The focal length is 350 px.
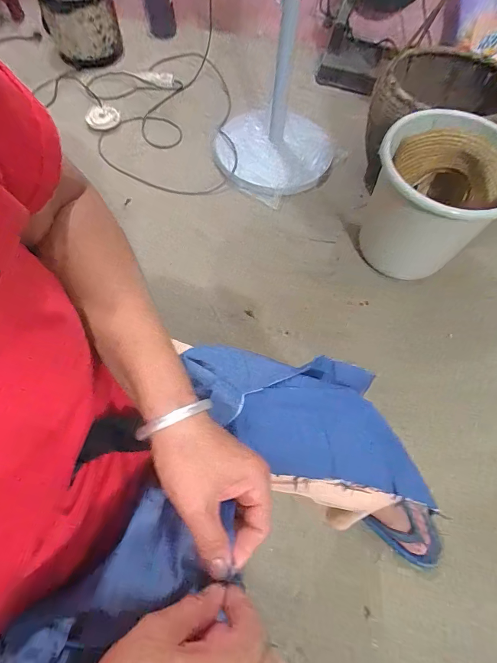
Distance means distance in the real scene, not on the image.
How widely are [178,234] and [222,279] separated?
0.221 meters

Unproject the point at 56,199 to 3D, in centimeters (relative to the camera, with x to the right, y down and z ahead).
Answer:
(-14.3, -9.7, 26.0)

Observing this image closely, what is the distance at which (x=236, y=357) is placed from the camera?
1.312 feet

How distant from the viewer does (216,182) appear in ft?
3.937

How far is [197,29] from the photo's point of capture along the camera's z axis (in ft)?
4.937

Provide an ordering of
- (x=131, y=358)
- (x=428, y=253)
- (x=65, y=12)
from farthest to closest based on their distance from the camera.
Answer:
(x=65, y=12), (x=428, y=253), (x=131, y=358)

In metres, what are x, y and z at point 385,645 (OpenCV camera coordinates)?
(0.269, 0.618, 0.653)

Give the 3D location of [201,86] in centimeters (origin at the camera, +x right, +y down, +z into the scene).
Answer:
(-19.6, -99.8, 147.0)

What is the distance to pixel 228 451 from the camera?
0.246 m

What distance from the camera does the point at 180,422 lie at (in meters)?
0.248

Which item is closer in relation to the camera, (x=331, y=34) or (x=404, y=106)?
(x=404, y=106)

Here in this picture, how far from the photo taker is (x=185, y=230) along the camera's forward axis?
1129 mm

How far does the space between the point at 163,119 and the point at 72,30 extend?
420 millimetres

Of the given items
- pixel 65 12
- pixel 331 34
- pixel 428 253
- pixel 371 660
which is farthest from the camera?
pixel 331 34

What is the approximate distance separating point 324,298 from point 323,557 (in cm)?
66.5

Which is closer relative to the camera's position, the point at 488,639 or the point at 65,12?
the point at 488,639

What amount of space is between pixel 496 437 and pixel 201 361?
0.920m

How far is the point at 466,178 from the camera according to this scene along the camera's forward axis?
0.928 m

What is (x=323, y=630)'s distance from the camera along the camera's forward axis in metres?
0.663

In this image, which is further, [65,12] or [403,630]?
[65,12]

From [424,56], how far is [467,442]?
1214mm

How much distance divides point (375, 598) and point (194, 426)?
2.370 feet

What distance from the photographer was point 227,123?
1.372 metres
